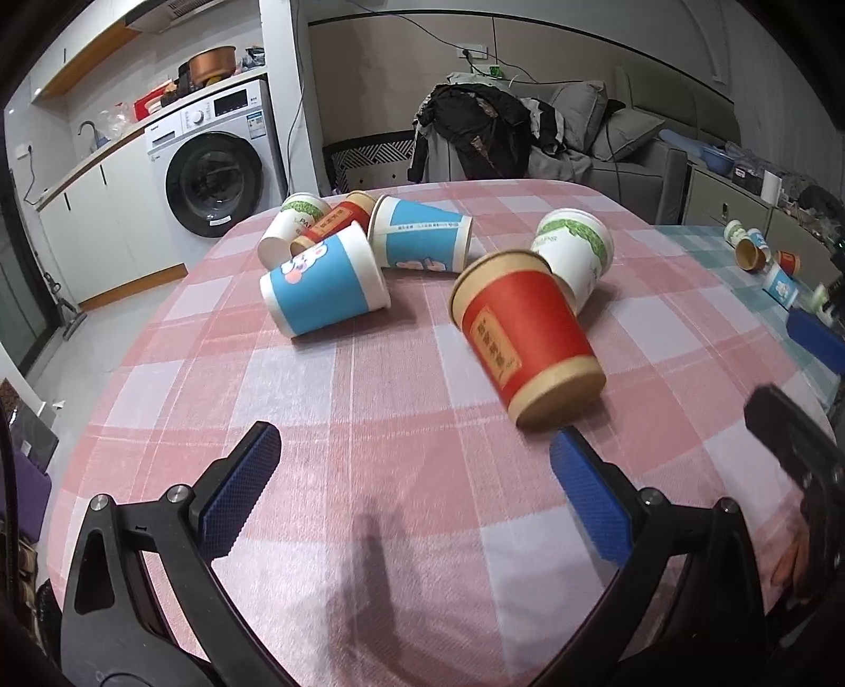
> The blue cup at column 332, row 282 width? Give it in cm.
5.8 centimetres.
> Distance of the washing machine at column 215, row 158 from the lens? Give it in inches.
44.4 inches.
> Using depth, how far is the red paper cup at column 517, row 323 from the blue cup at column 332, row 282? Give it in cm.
12.7 centimetres.
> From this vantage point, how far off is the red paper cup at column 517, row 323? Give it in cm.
15.4 centimetres.
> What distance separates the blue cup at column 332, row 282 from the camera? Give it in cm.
21.7 centimetres.
